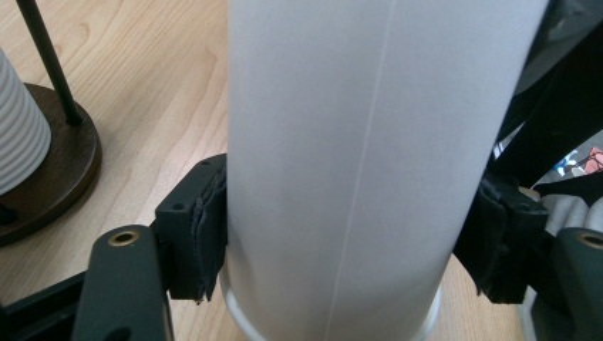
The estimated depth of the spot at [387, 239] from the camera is sixty-two millimetres.
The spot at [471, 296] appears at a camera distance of one hundred ninety-three millimetres.
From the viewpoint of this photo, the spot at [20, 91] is one hundred forty-six millimetres away.
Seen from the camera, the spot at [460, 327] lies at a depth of one hundred seventy-nine millimetres.
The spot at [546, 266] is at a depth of sixty-three millimetres.
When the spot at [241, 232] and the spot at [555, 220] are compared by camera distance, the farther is the spot at [555, 220].
